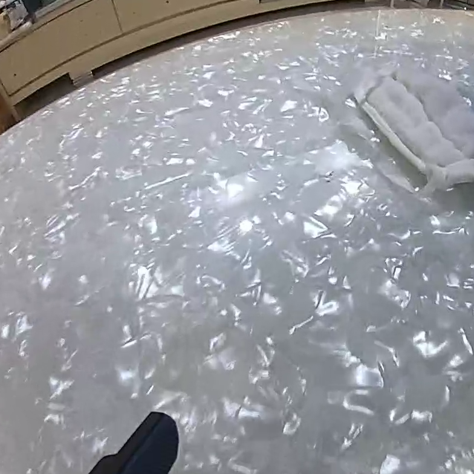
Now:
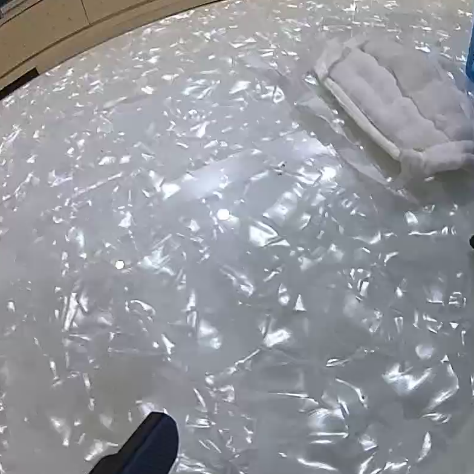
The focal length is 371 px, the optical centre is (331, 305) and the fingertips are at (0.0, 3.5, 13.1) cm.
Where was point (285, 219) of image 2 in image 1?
[333, 217]
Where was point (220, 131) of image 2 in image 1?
[275, 143]
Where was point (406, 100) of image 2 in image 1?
[431, 124]
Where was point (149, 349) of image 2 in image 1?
[217, 315]
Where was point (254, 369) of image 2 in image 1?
[308, 332]
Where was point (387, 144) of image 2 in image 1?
[416, 160]
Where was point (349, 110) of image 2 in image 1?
[384, 130]
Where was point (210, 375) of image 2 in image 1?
[270, 337]
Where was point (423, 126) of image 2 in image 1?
[444, 146]
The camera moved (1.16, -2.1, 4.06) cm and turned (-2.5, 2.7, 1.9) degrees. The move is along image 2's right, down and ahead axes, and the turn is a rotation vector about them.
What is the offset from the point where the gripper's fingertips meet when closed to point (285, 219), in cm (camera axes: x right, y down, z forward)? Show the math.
Match in image 1: (333, 217)
Lens distortion: too large to triangulate
Depth by eye ~ 18.1 cm
Right of the camera = (x - centre x) * depth / focal length = (285 - 331) * 18.1 / 371 = -2.2 cm
Down from the camera = (y - centre y) * depth / focal length = (219 - 305) * 18.1 / 371 = -4.2 cm
Offset = (right, down, depth) - fingertips = (-2.2, -4.2, 18.1) - (0.0, 3.5, 13.1) = (-2.2, -7.7, 5.0) cm
Between the fingers? no
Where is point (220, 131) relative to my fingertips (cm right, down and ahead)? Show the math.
Match in image 1: (275, 143)
Lens distortion: too large to triangulate
Depth by eye ~ 20.4 cm
Right of the camera ~ -6.9 cm
Down from the camera ~ -10.8 cm
Offset = (right, down, depth) - fingertips = (-6.9, -10.8, 20.4) - (0.0, 3.5, 13.1) = (-6.9, -14.3, 7.3) cm
Between the fingers? no
